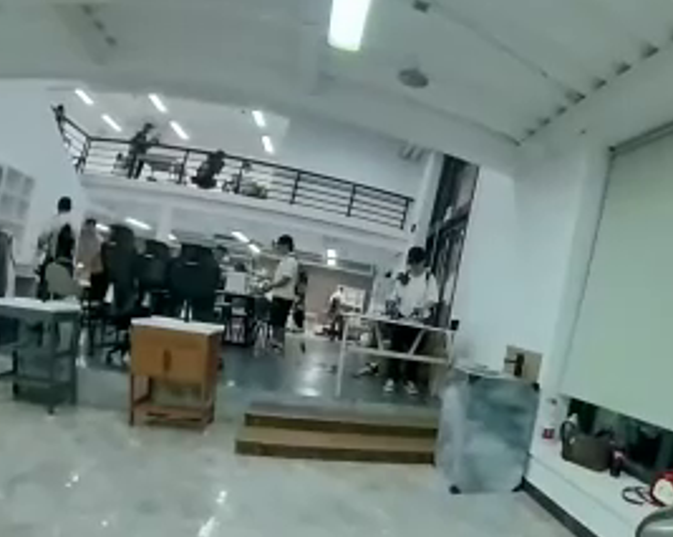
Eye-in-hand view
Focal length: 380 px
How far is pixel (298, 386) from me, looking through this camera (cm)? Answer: Approximately 357.4 cm.
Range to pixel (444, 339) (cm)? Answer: The camera is 369.1 cm from pixel (444, 339).
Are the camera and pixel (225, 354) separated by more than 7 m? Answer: No
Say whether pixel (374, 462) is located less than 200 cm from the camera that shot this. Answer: No
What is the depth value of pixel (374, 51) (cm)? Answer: About 279.0 cm.
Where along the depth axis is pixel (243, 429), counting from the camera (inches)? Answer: The camera is 108.2 in from pixel (243, 429).
